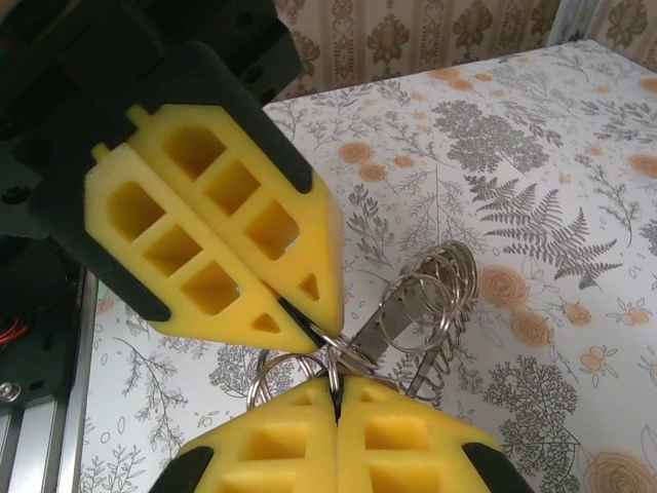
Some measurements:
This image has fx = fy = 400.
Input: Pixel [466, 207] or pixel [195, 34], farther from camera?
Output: Pixel [466, 207], by depth.
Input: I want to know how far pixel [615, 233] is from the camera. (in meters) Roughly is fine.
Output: Depth: 0.35 meters.
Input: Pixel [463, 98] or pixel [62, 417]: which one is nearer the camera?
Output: Pixel [62, 417] sits closer.
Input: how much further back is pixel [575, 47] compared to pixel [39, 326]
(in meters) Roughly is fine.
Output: The gap is 0.28 meters.
